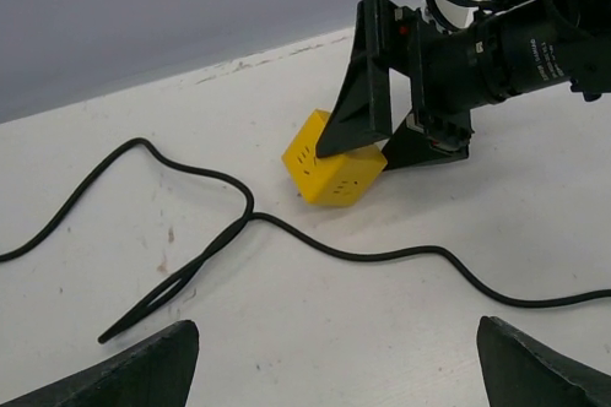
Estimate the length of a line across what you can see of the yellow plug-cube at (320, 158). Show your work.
Physical size ≈ 7.7 cm
Endpoints: (293, 140), (365, 189)
Size in pixels = √((365 − 293)² + (189 − 140)²) = 87 px
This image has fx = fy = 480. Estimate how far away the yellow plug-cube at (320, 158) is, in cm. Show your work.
Depth = focal length × physical size ÷ size in pixels = 480 × 7.7 ÷ 87 = 42.5 cm
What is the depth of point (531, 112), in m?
0.496
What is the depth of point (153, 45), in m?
0.537
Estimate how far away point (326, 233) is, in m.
0.445
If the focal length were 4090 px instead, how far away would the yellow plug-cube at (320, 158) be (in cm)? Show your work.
Depth = focal length × physical size ÷ size in pixels = 4090 × 7.7 ÷ 87 = 362.0 cm
